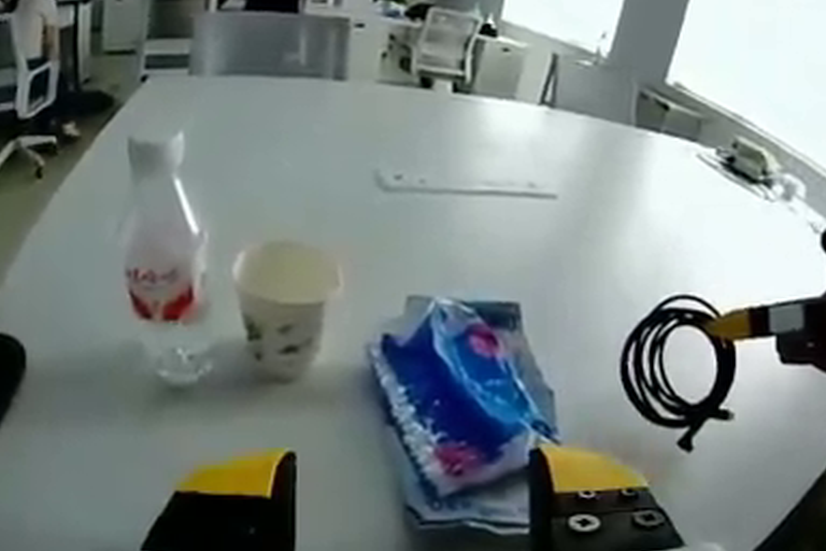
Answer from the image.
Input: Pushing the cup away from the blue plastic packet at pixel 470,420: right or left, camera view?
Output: Left.
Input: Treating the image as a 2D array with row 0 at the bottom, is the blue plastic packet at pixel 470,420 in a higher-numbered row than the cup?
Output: No.
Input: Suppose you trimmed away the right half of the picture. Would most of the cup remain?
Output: Yes.
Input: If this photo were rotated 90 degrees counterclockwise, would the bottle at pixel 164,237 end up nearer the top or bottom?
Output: Bottom.
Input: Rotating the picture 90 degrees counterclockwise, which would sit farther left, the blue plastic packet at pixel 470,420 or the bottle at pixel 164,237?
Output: The bottle.
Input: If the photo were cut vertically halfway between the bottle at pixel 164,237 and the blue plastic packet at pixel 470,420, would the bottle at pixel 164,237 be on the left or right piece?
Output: Left.
